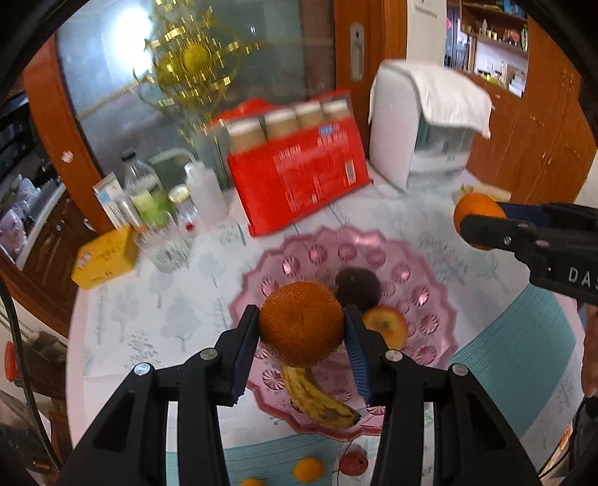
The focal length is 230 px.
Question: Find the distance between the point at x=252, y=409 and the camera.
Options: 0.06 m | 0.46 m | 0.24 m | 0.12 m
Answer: 0.24 m

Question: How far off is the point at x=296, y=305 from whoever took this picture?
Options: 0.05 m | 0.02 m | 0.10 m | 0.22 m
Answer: 0.10 m

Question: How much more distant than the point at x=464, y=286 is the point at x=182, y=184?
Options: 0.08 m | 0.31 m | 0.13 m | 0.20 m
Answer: 0.13 m

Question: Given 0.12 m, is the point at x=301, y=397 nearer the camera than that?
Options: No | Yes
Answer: No

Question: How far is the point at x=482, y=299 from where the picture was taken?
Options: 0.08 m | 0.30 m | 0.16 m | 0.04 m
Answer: 0.30 m

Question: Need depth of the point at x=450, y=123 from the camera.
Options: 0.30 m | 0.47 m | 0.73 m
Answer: 0.30 m

